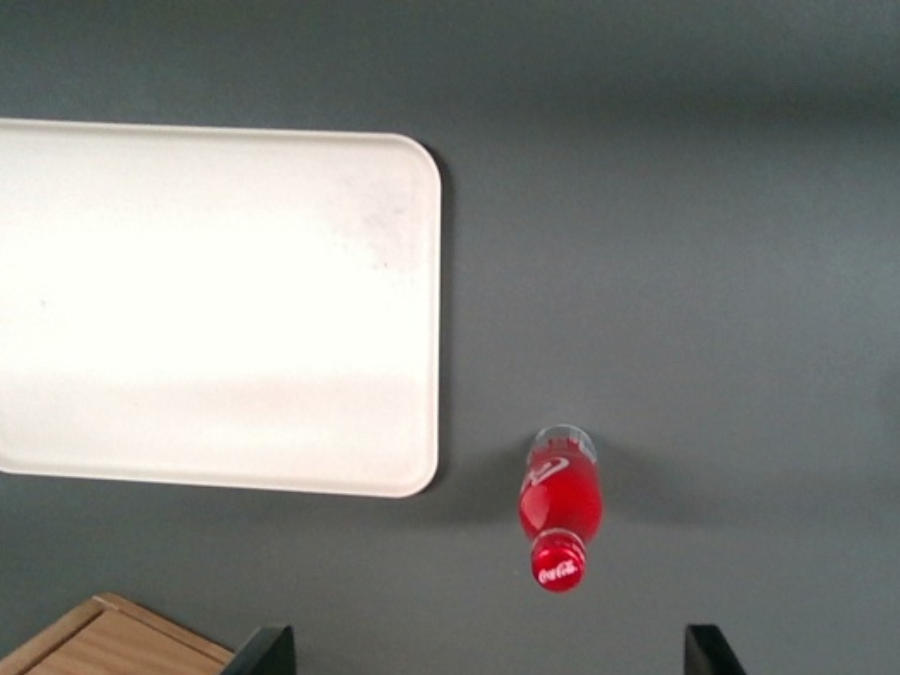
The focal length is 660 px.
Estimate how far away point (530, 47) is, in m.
0.44
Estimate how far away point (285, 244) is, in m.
0.48
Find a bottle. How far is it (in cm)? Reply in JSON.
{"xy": [559, 492], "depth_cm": 38.9}
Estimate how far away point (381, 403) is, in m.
0.50
